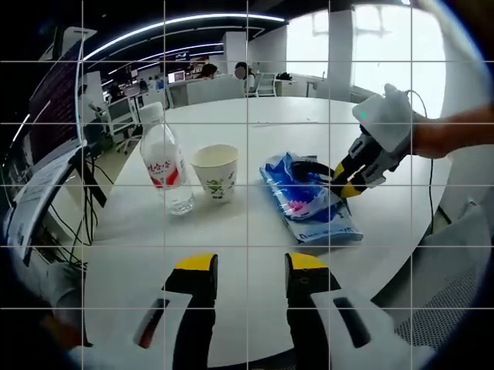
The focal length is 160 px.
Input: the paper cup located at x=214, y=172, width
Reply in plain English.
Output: It measures about 2.5 in.
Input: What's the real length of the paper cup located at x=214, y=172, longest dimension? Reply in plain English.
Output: My estimate is 3.5 in.
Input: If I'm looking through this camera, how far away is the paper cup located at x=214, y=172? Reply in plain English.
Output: Looks like 8.8 in.
